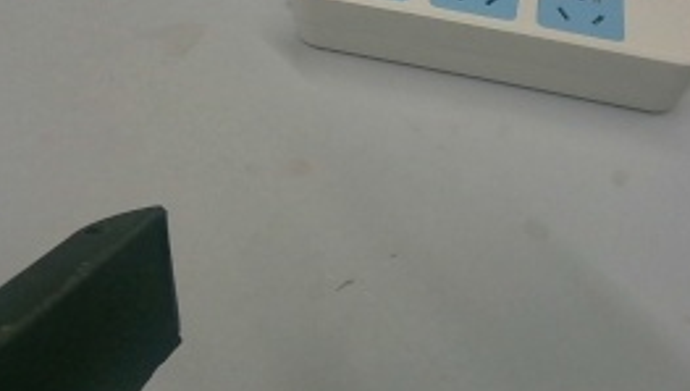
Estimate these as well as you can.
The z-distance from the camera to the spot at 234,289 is 18.5cm.
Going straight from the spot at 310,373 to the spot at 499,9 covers 15.0cm.
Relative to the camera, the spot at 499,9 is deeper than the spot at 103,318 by 13.9cm.
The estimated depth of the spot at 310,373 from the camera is 17.0cm.
